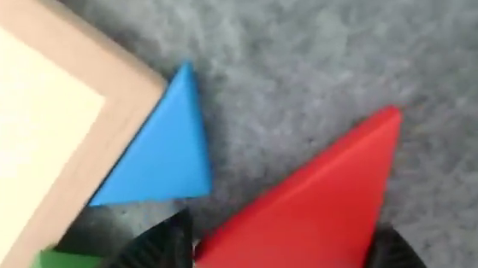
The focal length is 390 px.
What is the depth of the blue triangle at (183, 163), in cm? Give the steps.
Real span ≈ 2.4 cm
Opposite edges: (138, 133), (211, 182)
Span in pixels = √((211 − 138)² + (182 − 133)²) = 88 px
Depth = focal length × real span / span in pixels = 390 × 2.4 / 88 = 10.6 cm
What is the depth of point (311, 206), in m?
0.11
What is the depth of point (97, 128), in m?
0.10
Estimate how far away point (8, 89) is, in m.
0.10
